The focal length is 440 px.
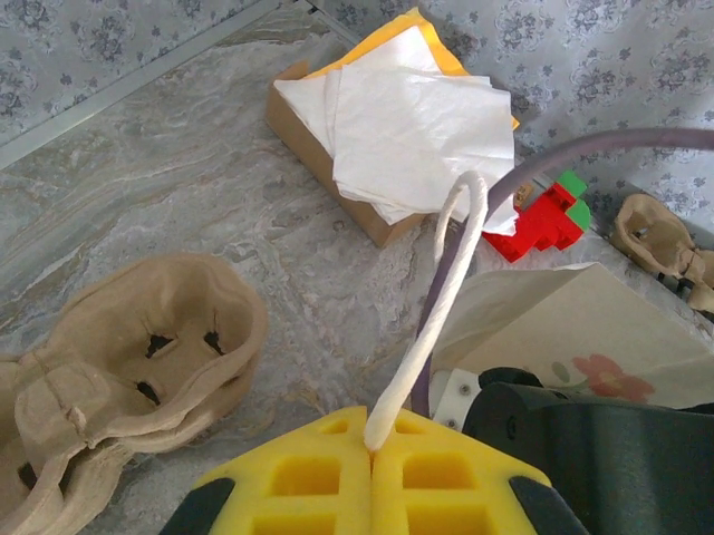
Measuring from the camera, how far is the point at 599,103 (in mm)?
539

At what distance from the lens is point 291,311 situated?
417mm

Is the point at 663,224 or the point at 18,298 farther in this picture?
the point at 663,224

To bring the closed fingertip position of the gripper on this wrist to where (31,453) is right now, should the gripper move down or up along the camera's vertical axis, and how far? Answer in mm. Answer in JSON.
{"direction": "down", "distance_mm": 49}

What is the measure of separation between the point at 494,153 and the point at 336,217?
18.8 centimetres

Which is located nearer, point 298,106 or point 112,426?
point 112,426

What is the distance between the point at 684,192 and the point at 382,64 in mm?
416

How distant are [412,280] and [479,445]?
393 mm

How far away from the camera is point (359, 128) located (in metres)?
0.47

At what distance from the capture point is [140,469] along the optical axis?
33.5 centimetres

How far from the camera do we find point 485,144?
485 mm

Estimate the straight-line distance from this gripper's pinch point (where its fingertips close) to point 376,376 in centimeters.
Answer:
32.6

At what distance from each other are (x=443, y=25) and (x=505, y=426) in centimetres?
59.7

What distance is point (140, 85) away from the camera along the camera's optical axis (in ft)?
1.58

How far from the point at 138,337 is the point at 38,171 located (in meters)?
0.26

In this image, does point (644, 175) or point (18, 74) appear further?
point (644, 175)

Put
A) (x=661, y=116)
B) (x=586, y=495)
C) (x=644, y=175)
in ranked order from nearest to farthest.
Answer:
(x=586, y=495), (x=661, y=116), (x=644, y=175)

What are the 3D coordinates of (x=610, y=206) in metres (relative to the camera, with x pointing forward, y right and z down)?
(0.626, 0.358, -0.089)

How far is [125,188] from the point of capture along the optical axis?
0.42m

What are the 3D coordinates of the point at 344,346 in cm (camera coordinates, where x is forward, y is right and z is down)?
(41.6, -1.7, 7.4)

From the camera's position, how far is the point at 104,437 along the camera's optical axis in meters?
0.20

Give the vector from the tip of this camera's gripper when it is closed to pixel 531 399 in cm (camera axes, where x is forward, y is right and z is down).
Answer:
(3.1, 4.7, 0.2)

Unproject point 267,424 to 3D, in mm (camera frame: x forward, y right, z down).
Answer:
(371, -81, 133)

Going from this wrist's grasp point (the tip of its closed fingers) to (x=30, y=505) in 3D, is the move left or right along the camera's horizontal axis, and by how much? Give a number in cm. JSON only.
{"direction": "left", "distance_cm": 13.6}

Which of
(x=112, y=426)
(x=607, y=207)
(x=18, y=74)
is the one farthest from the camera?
(x=607, y=207)

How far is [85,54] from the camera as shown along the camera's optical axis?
1.442 ft

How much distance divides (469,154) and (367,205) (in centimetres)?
13.8
